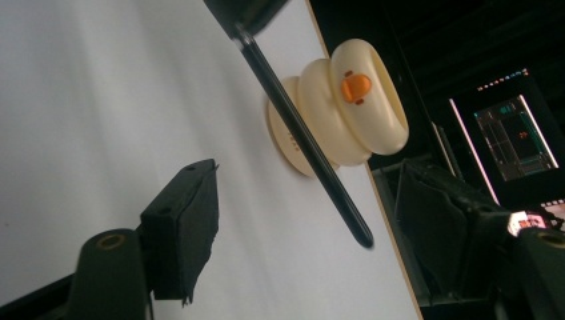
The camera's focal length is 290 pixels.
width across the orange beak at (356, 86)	2.0 cm
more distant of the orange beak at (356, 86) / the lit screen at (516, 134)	The lit screen
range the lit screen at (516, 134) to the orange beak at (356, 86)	168.9 cm
